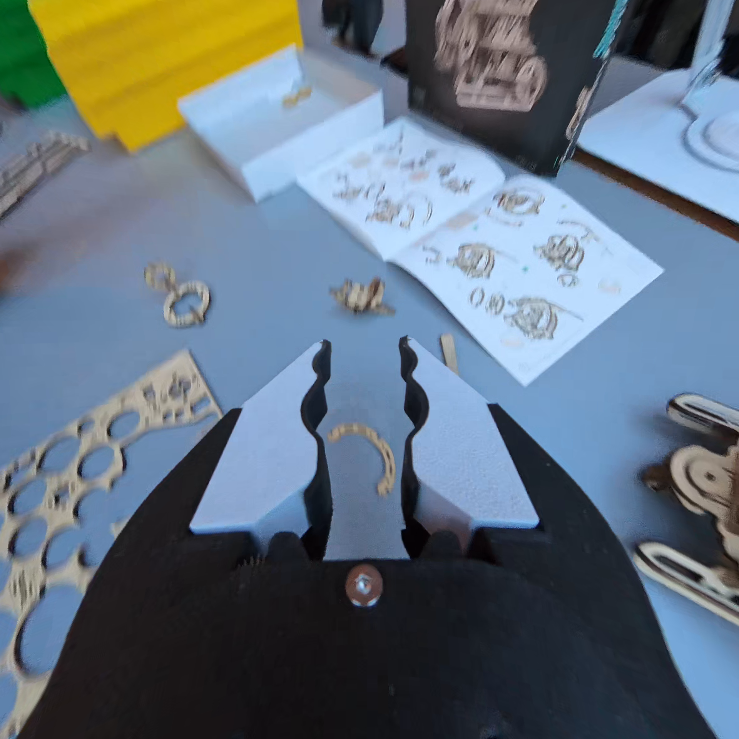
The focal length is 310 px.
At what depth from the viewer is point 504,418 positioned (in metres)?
0.09

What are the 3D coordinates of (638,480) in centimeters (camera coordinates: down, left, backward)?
(6.0, -14.6, -16.8)

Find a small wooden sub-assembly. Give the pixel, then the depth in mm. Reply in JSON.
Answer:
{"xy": [360, 298], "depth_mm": 227}

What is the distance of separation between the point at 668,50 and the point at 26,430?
6.901 feet

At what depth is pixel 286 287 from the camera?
264 mm

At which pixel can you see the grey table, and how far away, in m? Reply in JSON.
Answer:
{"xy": [248, 248], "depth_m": 0.292}

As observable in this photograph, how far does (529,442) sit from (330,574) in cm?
5.9

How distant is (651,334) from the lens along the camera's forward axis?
20.3cm

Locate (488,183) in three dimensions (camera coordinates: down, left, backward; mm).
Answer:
(-167, -107, -279)

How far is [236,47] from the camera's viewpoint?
377mm

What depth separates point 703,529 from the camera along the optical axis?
0.15 meters

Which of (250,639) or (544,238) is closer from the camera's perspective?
(250,639)

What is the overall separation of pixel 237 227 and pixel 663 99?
43.1cm

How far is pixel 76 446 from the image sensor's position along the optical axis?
222 millimetres

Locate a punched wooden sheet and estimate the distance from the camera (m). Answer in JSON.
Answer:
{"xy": [80, 460], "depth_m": 0.214}

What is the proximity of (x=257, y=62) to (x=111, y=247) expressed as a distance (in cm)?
30.5

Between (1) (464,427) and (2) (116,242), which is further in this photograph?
(2) (116,242)

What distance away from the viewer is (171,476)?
0.07 metres

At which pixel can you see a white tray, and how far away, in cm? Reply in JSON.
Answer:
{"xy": [280, 120], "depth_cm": 38.4}

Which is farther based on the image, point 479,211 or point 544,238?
point 479,211

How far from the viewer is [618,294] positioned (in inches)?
8.56
